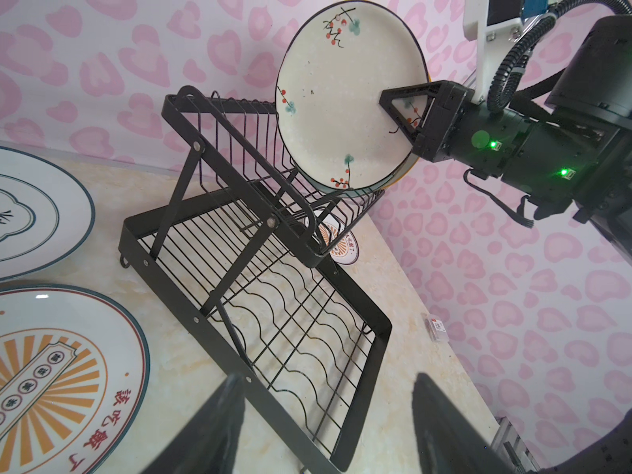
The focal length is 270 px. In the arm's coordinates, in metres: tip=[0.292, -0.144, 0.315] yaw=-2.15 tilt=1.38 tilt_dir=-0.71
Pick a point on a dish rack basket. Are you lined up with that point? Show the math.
Dish rack basket: at (295, 293)
Going straight down, the gripper lands: below the image
Gap right in the image ≈ 0.125 m
Gap up in the image ≈ 0.286 m
Image right, in the arm's axes = (cos(yaw), sin(yaw)) = (cos(-2.15), sin(-2.15)) = (-0.547, -0.837)
Image up, in the arm's axes = (-sin(yaw), cos(yaw)) = (0.837, -0.547)
Move = gap right × image right + gap up × image up = 0.125 × (-0.547, -0.837) + 0.286 × (0.837, -0.547) = (0.171, -0.261) m
New position = tip + move = (0.292, -0.144) + (0.171, -0.261) = (0.463, -0.405) m
Distance to move = √(0.171² + (-0.261)²) = 0.312 m
Lined up (within 0.02 m)? 0.312 ≥ 0.02, so no
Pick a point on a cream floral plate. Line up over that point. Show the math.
Cream floral plate: at (353, 55)
Going straight down, the gripper lands: below the image
Gap right in the image ≈ 0.000 m
Gap up in the image ≈ 0.334 m
Image right, in the arm's axes = (cos(yaw), sin(yaw)) = (cos(-2.15), sin(-2.15)) = (-0.547, -0.837)
Image up, in the arm's axes = (-sin(yaw), cos(yaw)) = (0.837, -0.547)
Move = gap right × image right + gap up × image up = 0.000 × (-0.547, -0.837) + 0.334 × (0.837, -0.547) = (0.280, -0.183) m
New position = tip + move = (0.292, -0.144) + (0.280, -0.183) = (0.572, -0.327) m
Distance to move = √(0.280² + (-0.183)²) = 0.334 m
Lined up to begin with (within 0.02 m)? 0.334 ≥ 0.02, so no
